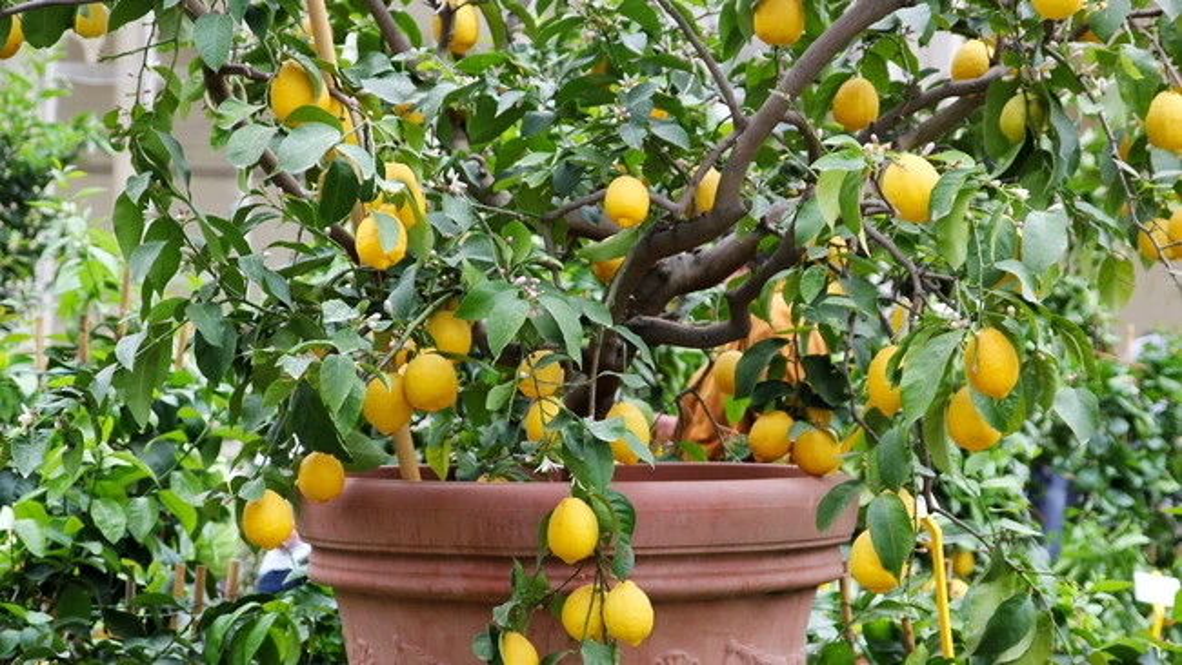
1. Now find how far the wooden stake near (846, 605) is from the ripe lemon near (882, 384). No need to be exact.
around 81 centimeters
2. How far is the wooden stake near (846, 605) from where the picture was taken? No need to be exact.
around 292 centimeters
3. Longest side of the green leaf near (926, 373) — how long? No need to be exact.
around 9 centimeters
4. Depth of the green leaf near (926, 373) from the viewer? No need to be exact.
around 195 centimeters
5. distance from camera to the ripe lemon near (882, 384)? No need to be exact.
around 218 centimeters
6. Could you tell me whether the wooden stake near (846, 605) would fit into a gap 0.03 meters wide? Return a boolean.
true
